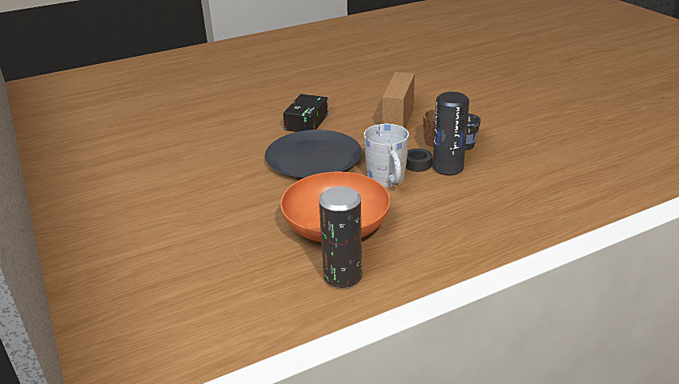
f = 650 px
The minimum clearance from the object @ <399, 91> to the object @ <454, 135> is 111 millimeters.
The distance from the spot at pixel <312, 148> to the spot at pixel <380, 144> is 196 millimeters.
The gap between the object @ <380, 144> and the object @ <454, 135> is 47 millimeters.
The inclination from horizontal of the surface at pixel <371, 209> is 36°.
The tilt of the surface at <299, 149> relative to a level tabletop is 0°.
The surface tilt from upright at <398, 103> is 0°.
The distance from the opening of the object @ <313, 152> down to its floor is 10 millimeters.
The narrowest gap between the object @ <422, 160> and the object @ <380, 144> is 12 millimeters.
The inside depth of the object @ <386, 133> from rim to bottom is 79 millimeters.
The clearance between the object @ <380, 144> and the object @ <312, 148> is 25 millimeters.
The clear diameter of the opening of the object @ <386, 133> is 70 millimeters.
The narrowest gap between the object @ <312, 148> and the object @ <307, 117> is 7 millimeters.
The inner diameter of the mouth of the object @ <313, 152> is 170 millimeters.
